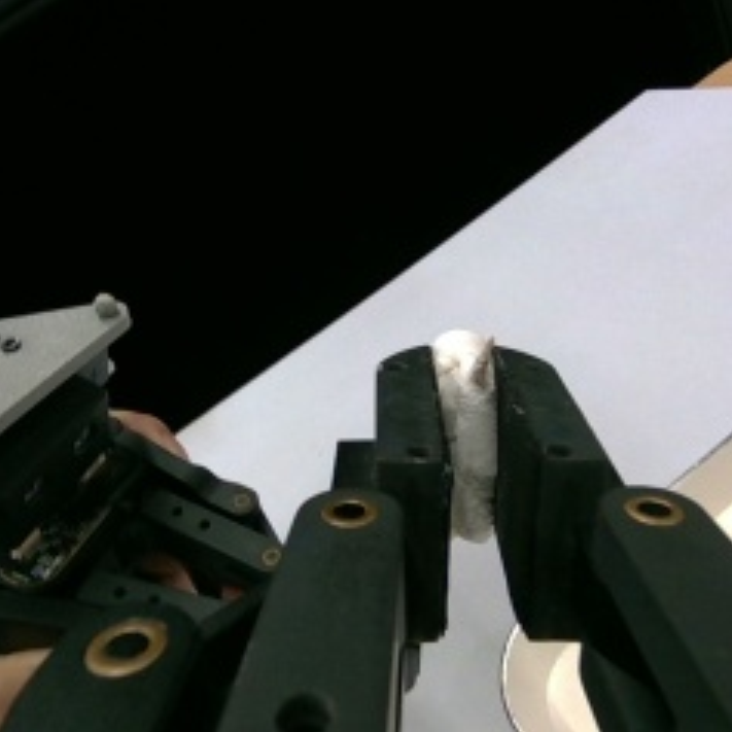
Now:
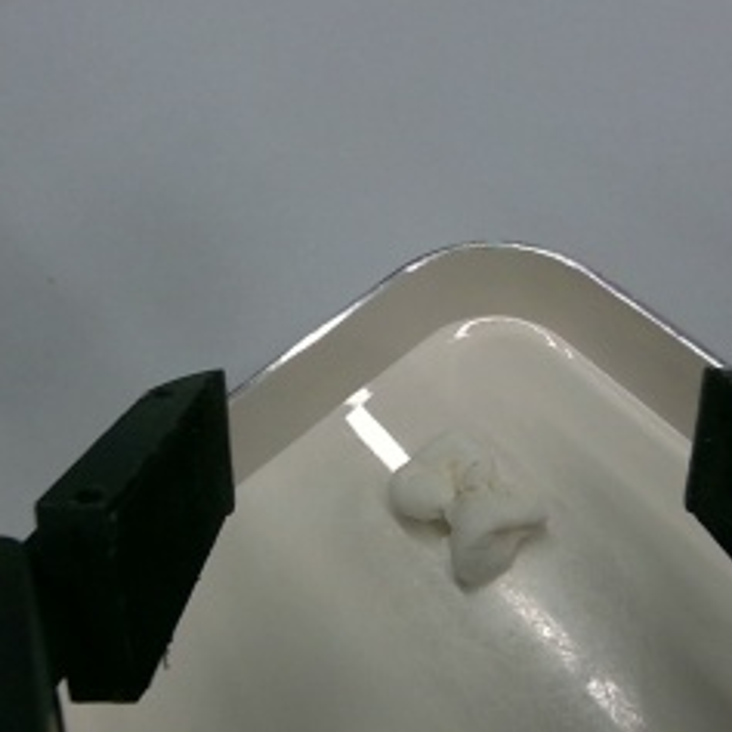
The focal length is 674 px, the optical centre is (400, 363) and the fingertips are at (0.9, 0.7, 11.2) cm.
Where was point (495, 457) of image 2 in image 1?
out of view
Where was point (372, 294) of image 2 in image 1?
[730, 439]
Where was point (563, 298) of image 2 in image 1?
out of view
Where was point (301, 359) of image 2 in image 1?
[689, 484]
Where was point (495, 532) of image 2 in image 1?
out of view
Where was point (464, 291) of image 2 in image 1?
out of view
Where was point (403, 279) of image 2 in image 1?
out of view
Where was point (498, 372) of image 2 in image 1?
out of view
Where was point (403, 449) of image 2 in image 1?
out of view
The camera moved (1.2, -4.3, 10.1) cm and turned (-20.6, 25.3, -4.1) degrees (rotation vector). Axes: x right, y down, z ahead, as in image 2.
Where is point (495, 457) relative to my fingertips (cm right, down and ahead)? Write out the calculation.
Same point in image 1: out of view, so can't triangulate
Depth by eye ~ 13.7 cm
Right of the camera = (x - centre x) * depth / focal length = (495 - 400) * 13.7 / 674 = 1.9 cm
Down from the camera = (y - centre y) * depth / focal length = (457 - 363) * 13.7 / 674 = 1.9 cm
Offset = (right, down, depth) - fingertips = (1.9, 1.9, 13.7) - (0.9, 0.7, 11.2) = (1.0, 1.2, 2.5) cm
Is that point where the fingertips would close? no
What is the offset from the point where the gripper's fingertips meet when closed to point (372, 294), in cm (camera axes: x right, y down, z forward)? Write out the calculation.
Same point in image 1: (730, 439)
Lens distortion: small
Without the rotation = (730, 439) rotated by (20.6, -25.3, 4.1) degrees = (413, 205)
Shift in y = 205 - 294 = -89 px
Pixels from centre = 205 - 363 = -158 px
Depth = (focal length * move down - pixels from centre * move ahead) / shift = (674 * (-4.3) - (-158) * 10.1) / (-89) = (-2898.2 - (-1595.8)) / (-89) = -1302.4 / (-89) = 14.6 cm
Right of the camera = (x - centre x) * depth / focal length = (372 - 400) * 14.6 / 674 = -0.6 cm
Down from the camera = (y - centre y) * depth / focal length = (294 - 363) * 14.6 / 674 = -1.5 cm
Offset = (right, down, depth) - fingertips = (-0.6, -1.5, 14.6) - (0.9, 0.7, 11.2) = (-1.5, -2.2, 3.4) cm
Is that point where the fingertips would close? no
